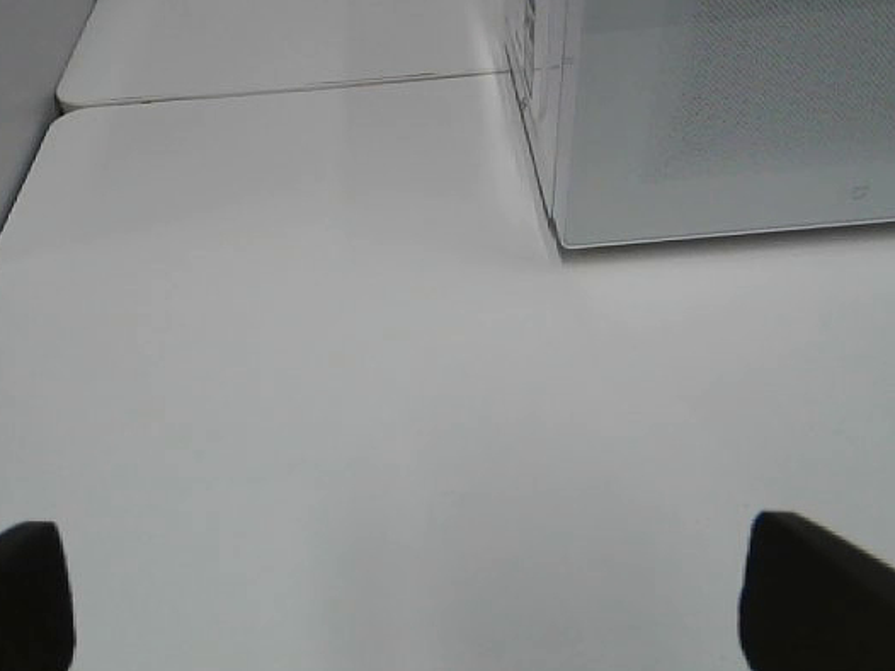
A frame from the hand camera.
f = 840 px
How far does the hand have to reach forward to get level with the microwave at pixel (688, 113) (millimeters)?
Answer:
347 mm
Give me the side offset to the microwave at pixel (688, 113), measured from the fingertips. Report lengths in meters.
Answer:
Right by 0.150 m
